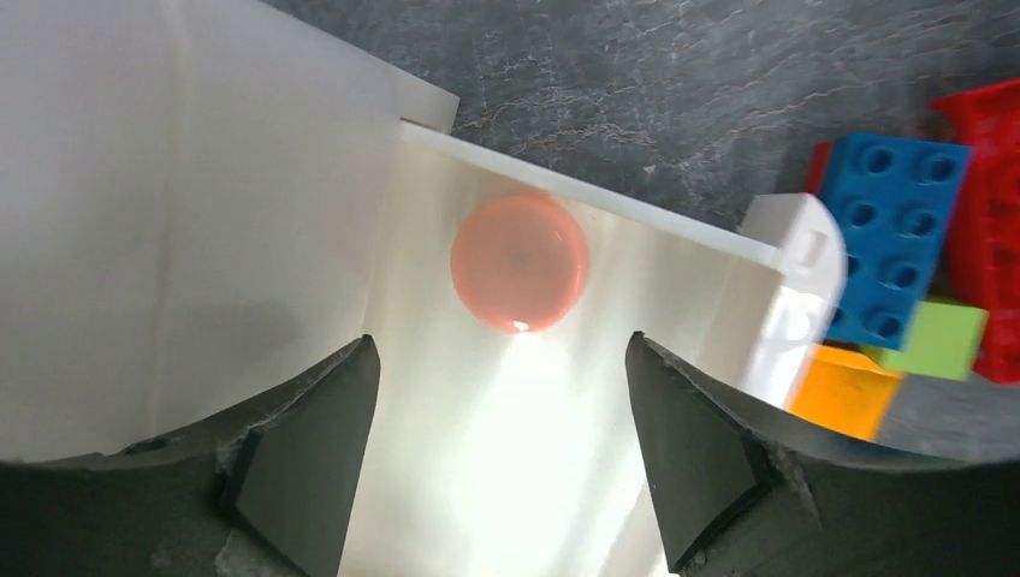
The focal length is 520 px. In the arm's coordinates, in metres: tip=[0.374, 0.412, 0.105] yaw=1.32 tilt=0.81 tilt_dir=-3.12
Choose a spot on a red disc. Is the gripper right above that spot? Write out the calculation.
Red disc: at (519, 259)
Spot straight below the gripper: (549, 313)
Gap right in the picture ≈ -0.012 m
Gap up in the picture ≈ 0.023 m
Picture right, in the arm's axes = (cos(yaw), sin(yaw)) = (cos(1.32), sin(1.32)) = (0.248, 0.969)
Picture up, in the arm's axes = (-sin(yaw), cos(yaw)) = (-0.969, 0.248)
Move = gap right * picture right + gap up * picture up = -0.012 * (0.248, 0.969) + 0.023 * (-0.969, 0.248) = (-0.025, -0.006) m
Goal = tip + move = (0.374, 0.412) + (-0.025, -0.006) = (0.349, 0.406) m
Length of the move = sqrt((-0.025)^2 + (-0.006)^2) = 0.026 m
Lined up (within 0.02 m)? 0.026 >= 0.02, so no
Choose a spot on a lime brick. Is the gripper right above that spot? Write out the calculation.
Lime brick: at (947, 325)
Spot straight below the gripper: (549, 313)
Gap right in the picture ≈ 0.134 m
Gap up in the picture ≈ 0.002 m
Picture right, in the arm's axes = (cos(yaw), sin(yaw)) = (cos(1.32), sin(1.32)) = (0.248, 0.969)
Picture up, in the arm's axes = (-sin(yaw), cos(yaw)) = (-0.969, 0.248)
Move = gap right * picture right + gap up * picture up = 0.134 * (0.248, 0.969) + 0.002 * (-0.969, 0.248) = (0.031, 0.130) m
Goal = tip + move = (0.374, 0.412) + (0.031, 0.130) = (0.405, 0.542) m
Length of the move = sqrt(0.031^2 + 0.130^2) = 0.134 m
Lined up (within 0.02 m)? 0.134 >= 0.02, so no
